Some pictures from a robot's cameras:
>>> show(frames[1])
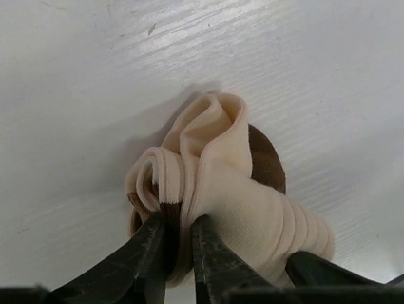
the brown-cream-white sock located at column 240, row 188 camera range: 14.0 cm
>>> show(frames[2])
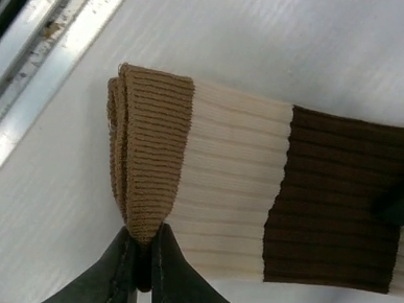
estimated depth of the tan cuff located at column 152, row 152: 14.6 cm
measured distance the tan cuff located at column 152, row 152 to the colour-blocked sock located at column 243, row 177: 4.4 cm
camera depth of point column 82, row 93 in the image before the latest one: 13.0 cm
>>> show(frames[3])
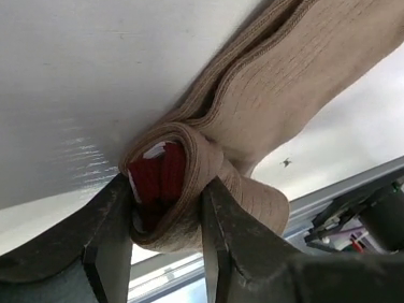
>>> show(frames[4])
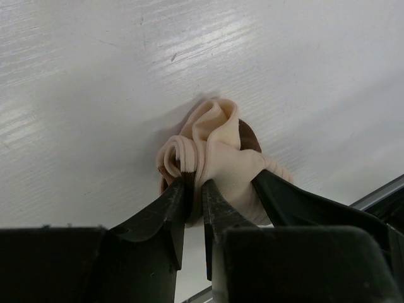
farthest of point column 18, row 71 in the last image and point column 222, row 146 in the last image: Point column 222, row 146 in the last image
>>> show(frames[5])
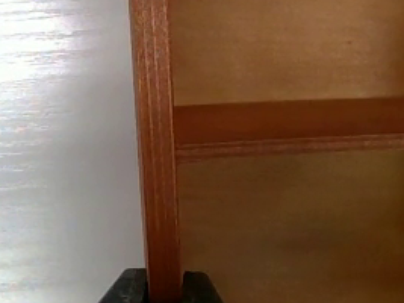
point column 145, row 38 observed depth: 10.9 cm
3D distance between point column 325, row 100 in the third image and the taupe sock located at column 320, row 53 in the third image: 4.2 cm
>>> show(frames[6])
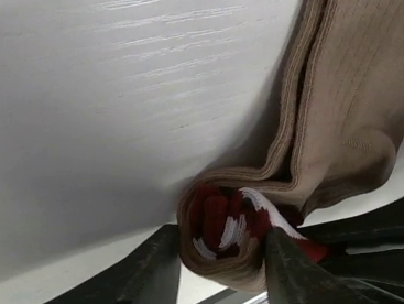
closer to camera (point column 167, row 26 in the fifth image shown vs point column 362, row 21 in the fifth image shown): Point column 167, row 26 in the fifth image shown
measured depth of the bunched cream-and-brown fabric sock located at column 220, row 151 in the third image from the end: 13.7 cm
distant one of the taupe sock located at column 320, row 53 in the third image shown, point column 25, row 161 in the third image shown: The taupe sock located at column 320, row 53 in the third image shown
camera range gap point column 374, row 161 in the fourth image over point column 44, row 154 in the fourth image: 16.3 cm
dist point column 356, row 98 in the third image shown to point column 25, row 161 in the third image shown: 17.6 cm
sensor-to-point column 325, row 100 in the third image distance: 17.5 cm
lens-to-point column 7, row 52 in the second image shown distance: 16.2 cm
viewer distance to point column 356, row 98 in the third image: 22.7 cm
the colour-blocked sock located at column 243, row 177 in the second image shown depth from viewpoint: 17.1 cm
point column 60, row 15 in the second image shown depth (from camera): 16.7 cm
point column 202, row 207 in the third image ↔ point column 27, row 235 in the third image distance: 6.8 cm
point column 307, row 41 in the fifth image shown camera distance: 15.5 cm
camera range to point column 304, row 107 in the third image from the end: 18.4 cm
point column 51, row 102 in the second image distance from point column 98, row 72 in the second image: 2.2 cm
